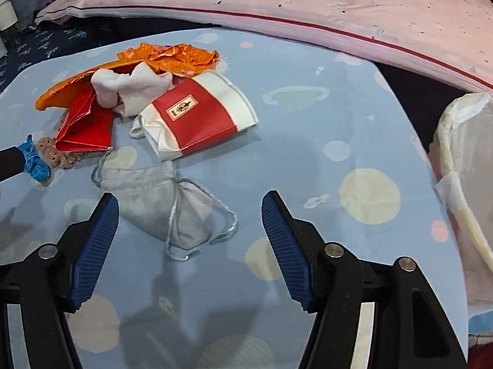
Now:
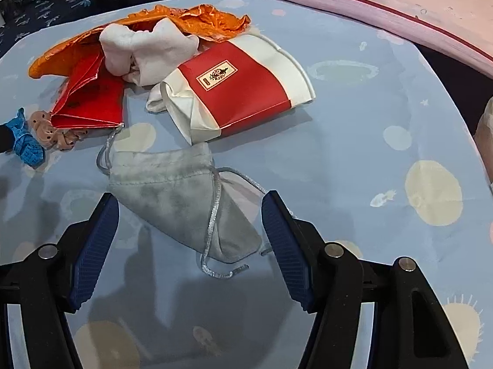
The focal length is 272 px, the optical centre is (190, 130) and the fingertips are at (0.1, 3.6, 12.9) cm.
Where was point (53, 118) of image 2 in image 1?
[57, 144]
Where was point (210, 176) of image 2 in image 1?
[171, 185]
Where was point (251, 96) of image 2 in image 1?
[205, 123]
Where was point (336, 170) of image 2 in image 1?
[275, 179]
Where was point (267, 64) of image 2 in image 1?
[219, 98]
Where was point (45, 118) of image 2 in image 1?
[50, 143]
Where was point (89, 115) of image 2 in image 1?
[85, 141]
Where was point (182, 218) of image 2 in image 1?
[152, 217]
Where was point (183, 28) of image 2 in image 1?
[158, 68]
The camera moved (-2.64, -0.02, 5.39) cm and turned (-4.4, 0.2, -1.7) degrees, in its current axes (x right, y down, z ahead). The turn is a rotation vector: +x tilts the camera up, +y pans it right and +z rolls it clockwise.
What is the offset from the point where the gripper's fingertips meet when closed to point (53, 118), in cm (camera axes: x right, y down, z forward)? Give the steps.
In image 1: (57, 144)
Lens distortion: too large to triangulate
Depth: about 18.0 cm
Right of the camera: about -10.0 cm
Down from the camera: about -0.9 cm
Offset = (right, down, depth) - fingertips = (-10.0, -0.9, 18.0) - (0.1, 3.6, 12.9) = (-10.1, -4.5, 5.1) cm
Is that point where the fingertips would close? no
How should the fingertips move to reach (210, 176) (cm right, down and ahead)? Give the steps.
In image 1: (171, 185)
Lens distortion: small
With the camera's turn undone = (171, 185) rotated by (4.4, -0.2, 1.7) degrees = (169, 163)
Parallax in x = 169 - 210 = -41 px
Pixels from centre = 169 - 190 = -21 px
Depth = (focal length * move right - pixels from centre * move ahead) / parallax = (272 * (-2.64) - (-21) * 5.39) / (-41) = (-718.08 - (-113.19)) / (-41) = -604.89 / (-41) = 14.8 cm
Right of the camera = (x - centre x) * depth / focal length = (210 - 190) * 14.8 / 272 = 1.1 cm
Down from the camera = (y - centre y) * depth / focal length = (176 - 130) * 14.8 / 272 = 2.5 cm
Offset = (right, down, depth) - fingertips = (1.1, 2.5, 14.8) - (0.1, 3.6, 12.9) = (1.0, -1.1, 1.9) cm
Is that point where the fingertips would close? no
